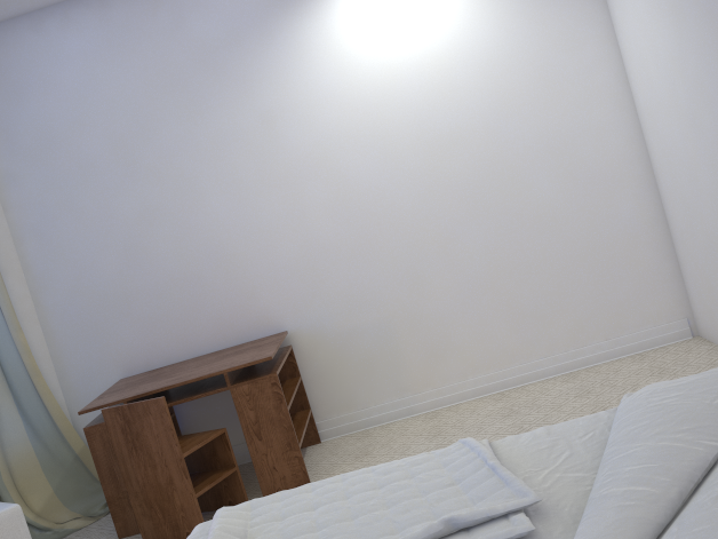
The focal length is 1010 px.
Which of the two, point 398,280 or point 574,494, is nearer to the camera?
point 574,494

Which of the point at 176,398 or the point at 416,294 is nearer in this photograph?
the point at 176,398

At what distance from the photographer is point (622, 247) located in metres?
5.06

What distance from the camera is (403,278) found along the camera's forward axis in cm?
510

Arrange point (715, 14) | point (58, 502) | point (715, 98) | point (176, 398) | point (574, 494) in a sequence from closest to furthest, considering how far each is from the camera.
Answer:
point (574, 494) → point (715, 14) → point (715, 98) → point (176, 398) → point (58, 502)

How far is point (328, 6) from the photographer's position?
4.98 metres

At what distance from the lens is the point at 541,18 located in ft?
16.3

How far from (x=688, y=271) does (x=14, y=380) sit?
332cm

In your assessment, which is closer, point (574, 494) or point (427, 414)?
point (574, 494)

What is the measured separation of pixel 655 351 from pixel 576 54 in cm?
150

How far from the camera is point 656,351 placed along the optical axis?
5.01m

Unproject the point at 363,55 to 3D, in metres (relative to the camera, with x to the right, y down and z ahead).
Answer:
(0.02, -1.05, 5.00)

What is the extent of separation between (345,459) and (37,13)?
2684mm

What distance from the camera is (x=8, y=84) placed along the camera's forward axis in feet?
16.6

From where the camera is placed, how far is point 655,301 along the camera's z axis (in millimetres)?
5079

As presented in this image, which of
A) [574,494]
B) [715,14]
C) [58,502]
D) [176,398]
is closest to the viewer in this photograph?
[574,494]

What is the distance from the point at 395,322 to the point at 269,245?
0.74m

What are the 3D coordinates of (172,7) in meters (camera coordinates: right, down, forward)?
(-0.93, -1.30, 5.00)

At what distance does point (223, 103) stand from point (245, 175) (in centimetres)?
37

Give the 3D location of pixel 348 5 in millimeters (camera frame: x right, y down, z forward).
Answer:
(-55, -1297, 4982)

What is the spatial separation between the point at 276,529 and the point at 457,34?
11.0ft

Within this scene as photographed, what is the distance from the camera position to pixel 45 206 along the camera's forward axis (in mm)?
5104

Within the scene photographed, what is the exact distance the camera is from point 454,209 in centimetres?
506
